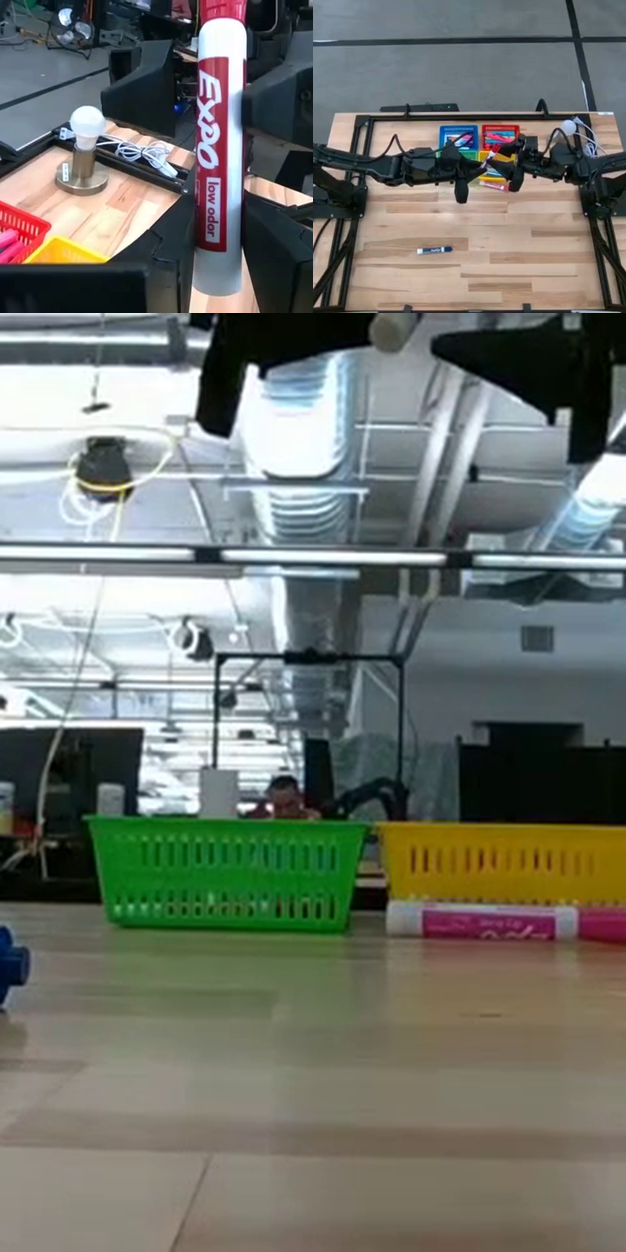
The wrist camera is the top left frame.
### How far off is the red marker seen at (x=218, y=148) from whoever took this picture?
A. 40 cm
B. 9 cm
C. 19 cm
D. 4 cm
B.

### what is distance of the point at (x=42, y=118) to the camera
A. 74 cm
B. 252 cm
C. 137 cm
B.

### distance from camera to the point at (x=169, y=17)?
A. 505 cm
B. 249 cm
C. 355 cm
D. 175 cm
C.

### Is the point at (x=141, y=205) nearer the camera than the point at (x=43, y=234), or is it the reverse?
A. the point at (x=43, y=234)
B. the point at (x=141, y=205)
A.

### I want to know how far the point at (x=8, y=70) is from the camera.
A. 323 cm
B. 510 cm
A.

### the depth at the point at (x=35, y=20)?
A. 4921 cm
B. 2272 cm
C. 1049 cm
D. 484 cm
D.

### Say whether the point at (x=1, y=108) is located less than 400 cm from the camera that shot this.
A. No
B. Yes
B.

